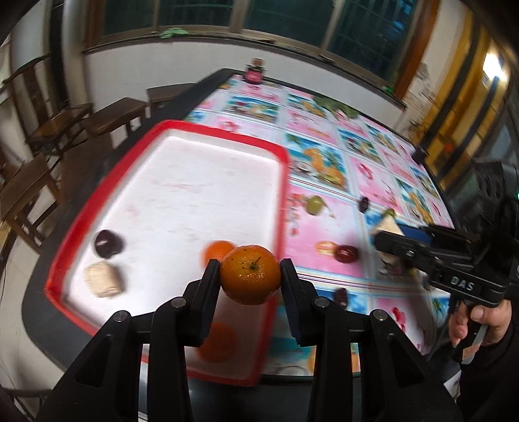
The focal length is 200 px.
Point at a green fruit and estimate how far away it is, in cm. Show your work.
Location: (314, 204)
Edges: (310, 214), (318, 196)
Size in the image = √((318 − 310)² + (214 − 196)²) = 20 px
Physical size ≈ 2.6 cm
Depth = focal length × physical size ÷ size in the image = 200 × 2.6 ÷ 20 = 26.0 cm
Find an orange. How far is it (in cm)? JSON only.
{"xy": [249, 270], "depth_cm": 10.1}
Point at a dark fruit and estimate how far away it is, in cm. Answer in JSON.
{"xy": [109, 243], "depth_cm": 15.4}
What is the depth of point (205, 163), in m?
0.27
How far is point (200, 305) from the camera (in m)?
0.08
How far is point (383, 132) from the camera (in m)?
0.59
